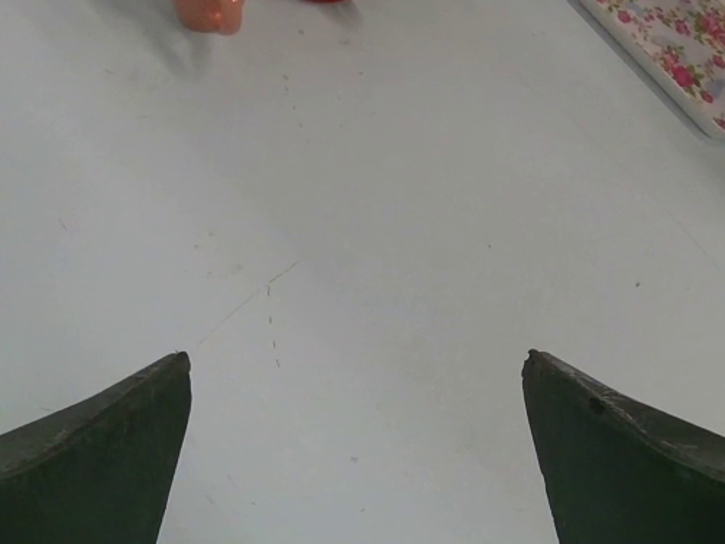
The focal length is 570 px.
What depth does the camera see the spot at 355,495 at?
~32.1cm
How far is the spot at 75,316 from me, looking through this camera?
~32.1cm
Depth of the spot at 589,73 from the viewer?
~51.5cm
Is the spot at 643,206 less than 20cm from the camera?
nope
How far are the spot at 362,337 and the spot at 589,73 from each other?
~33.9cm
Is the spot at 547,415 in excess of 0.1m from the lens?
yep
